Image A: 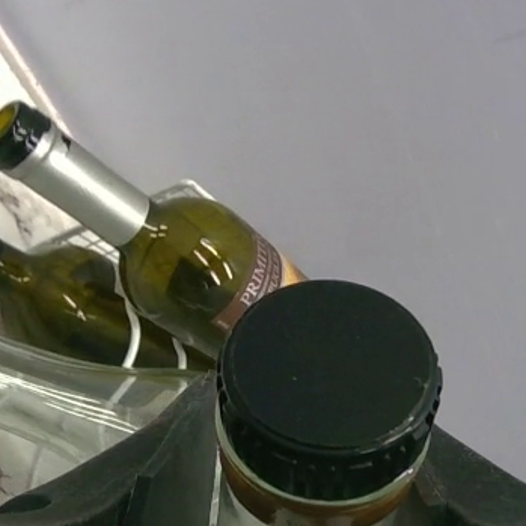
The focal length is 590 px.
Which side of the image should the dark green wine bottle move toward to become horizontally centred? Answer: Right.
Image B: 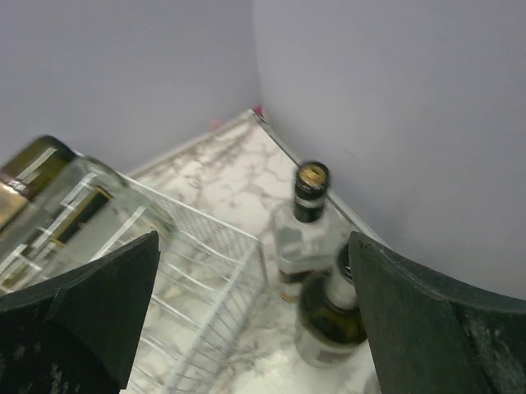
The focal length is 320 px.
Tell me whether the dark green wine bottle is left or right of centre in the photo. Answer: Left.
